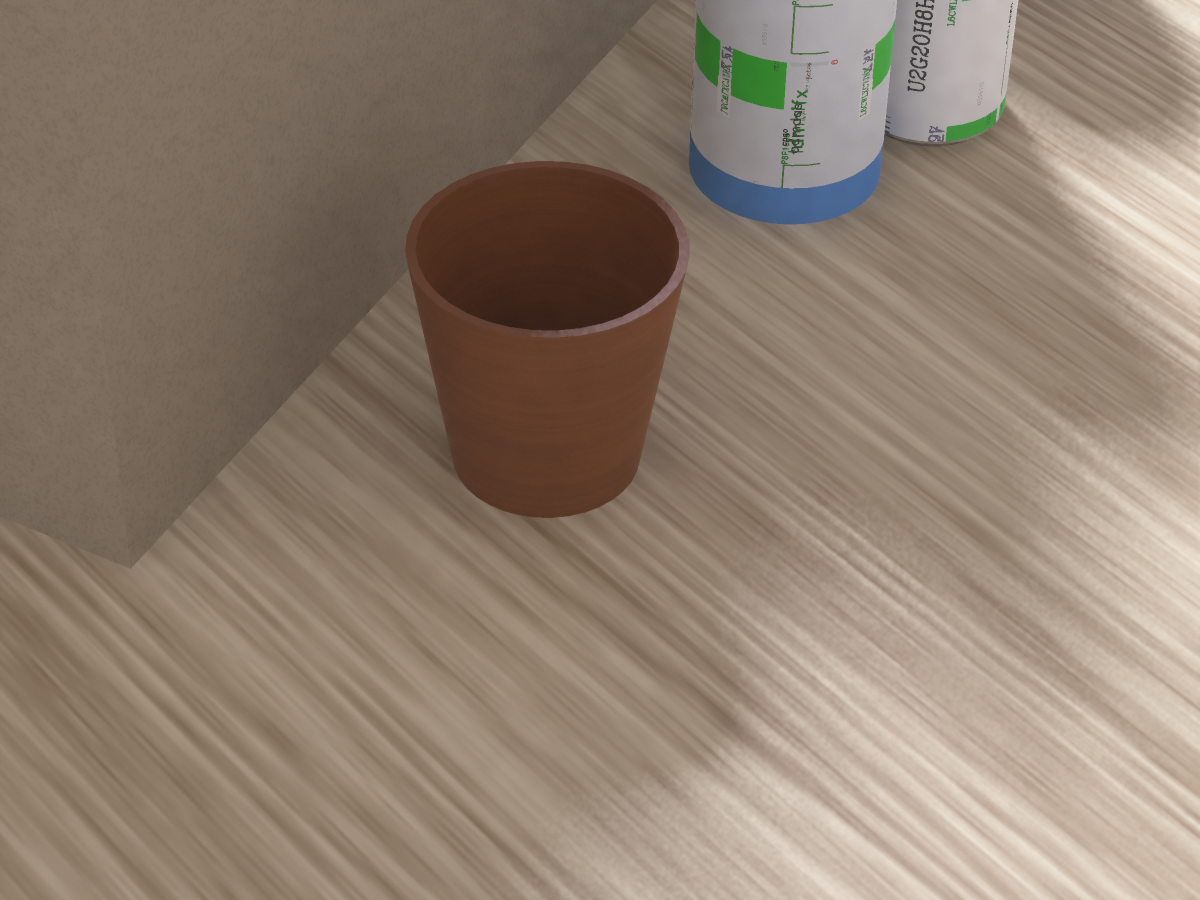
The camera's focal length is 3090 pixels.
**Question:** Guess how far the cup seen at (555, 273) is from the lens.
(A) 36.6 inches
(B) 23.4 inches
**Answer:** (A)

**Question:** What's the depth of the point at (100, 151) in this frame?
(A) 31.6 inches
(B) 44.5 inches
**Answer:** (A)

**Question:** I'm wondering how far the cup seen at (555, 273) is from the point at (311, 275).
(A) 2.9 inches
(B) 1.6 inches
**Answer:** (A)

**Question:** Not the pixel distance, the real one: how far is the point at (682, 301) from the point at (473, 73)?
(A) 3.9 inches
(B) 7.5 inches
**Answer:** (A)

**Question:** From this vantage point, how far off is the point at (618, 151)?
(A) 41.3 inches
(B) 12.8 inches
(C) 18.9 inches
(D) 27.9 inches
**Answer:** (A)

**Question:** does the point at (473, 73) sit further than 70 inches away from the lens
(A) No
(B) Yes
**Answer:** (A)

